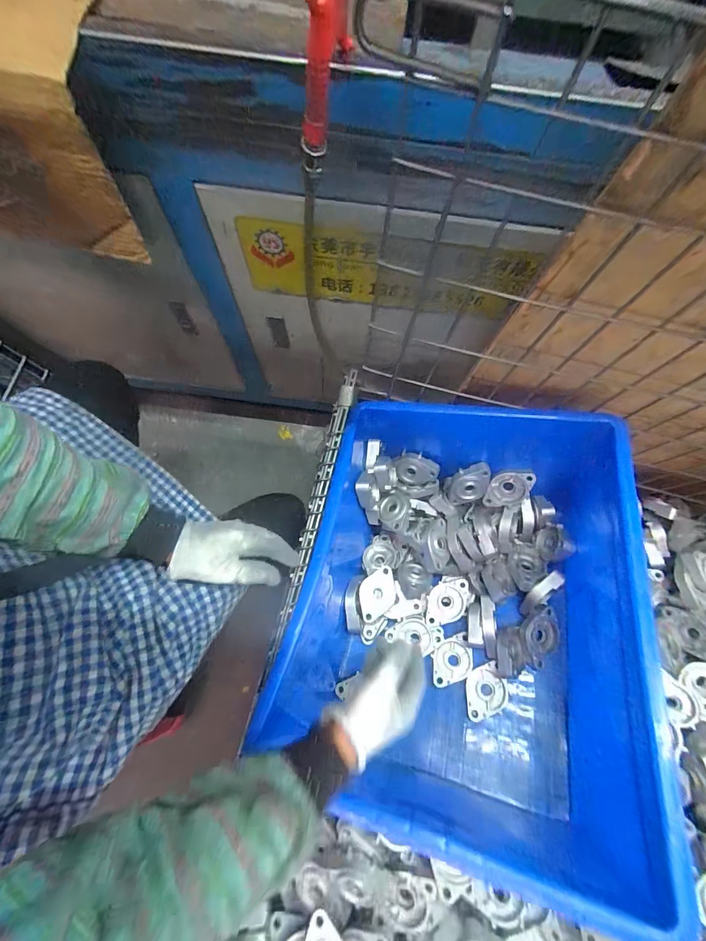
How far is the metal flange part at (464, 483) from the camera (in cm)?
67.3
